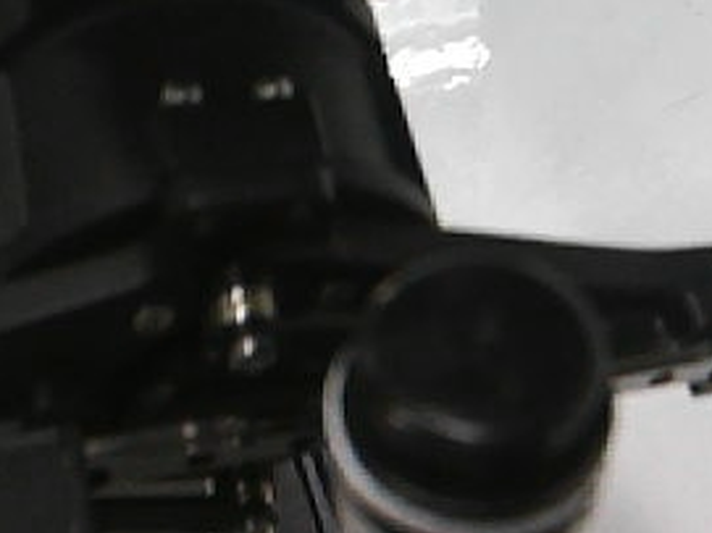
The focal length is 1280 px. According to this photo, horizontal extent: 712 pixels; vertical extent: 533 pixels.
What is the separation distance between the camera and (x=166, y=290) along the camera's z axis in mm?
175

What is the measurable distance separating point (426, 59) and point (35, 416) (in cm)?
35.6

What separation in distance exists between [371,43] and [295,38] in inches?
0.74

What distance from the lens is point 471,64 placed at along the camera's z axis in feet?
1.605

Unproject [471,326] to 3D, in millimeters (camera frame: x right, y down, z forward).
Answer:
(7, 3, 72)

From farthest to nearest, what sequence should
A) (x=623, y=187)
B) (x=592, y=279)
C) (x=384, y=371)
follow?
1. (x=623, y=187)
2. (x=592, y=279)
3. (x=384, y=371)

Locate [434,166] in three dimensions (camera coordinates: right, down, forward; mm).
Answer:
(29, -37, 478)

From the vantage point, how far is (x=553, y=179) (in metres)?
0.428

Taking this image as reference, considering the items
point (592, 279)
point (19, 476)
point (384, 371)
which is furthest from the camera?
point (592, 279)

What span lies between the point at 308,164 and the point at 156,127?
0.021 meters

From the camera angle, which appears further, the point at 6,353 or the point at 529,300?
the point at 6,353

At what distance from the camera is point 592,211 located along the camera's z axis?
40.8 centimetres

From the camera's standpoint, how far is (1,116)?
197 mm

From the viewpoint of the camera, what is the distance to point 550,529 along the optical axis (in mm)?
74

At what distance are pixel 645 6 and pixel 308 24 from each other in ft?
0.870

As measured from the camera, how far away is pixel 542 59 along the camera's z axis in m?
0.461

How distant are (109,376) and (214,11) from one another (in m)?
0.055

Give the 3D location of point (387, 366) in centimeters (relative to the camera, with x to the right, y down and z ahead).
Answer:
(0.2, 0.6, 7.1)

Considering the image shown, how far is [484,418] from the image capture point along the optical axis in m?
0.068

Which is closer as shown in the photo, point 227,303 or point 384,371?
point 384,371

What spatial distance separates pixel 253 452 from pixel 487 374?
14.2 cm

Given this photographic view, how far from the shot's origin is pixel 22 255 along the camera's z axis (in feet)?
0.583
